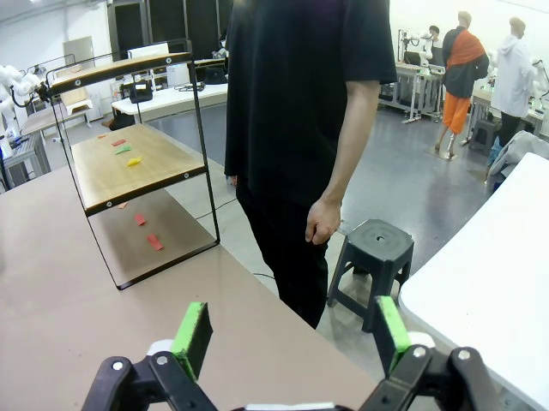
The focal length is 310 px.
[INFO] the black stool at (373, 249) depth (from camera): 121.9 centimetres
[INFO] range to the point at (159, 321): 42.5 centimetres
[INFO] distance from camera to the point at (159, 13): 513.4 centimetres
